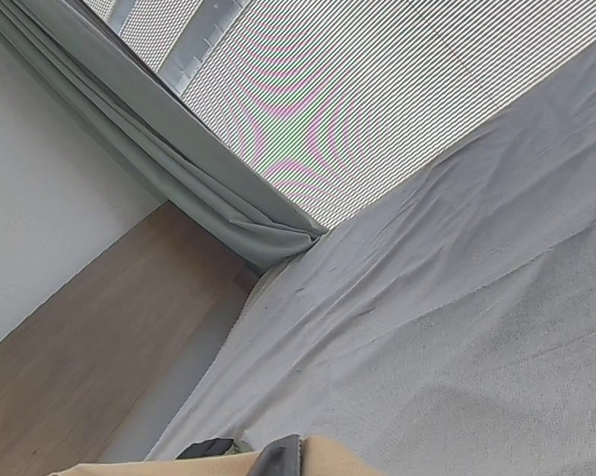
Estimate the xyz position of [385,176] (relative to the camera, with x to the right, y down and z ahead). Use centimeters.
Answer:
(29.0, -20.6, 128.9)

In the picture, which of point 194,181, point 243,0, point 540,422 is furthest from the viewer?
point 194,181

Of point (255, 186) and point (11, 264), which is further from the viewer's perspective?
point (255, 186)

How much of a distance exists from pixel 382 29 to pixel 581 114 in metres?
0.683

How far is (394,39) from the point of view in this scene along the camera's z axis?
1.082 m

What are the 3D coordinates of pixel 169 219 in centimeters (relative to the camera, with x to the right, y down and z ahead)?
(-48.4, -7.2, 144.5)

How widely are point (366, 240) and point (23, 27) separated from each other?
151.8cm

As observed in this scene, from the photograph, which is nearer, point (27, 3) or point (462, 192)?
point (462, 192)

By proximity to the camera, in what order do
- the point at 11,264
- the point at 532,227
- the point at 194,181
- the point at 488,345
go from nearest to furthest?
1. the point at 488,345
2. the point at 532,227
3. the point at 11,264
4. the point at 194,181

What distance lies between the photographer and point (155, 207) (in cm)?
149.7

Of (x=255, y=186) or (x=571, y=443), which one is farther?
(x=255, y=186)

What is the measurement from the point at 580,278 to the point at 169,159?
1.275 m

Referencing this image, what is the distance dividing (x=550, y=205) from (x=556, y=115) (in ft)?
1.043

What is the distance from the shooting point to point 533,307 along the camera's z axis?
38.3cm

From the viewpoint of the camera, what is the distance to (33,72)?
1.427 metres

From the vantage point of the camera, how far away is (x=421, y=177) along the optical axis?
1050mm

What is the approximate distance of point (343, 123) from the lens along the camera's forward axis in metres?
1.251

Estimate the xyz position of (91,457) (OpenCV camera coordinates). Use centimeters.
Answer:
(-52.7, 55.9, 85.5)

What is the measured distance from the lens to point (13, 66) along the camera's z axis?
1.369 meters

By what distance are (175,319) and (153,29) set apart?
1.043m

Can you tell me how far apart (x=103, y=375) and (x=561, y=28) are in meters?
1.631

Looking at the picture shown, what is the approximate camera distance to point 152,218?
4.593 feet

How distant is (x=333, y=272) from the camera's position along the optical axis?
994 mm
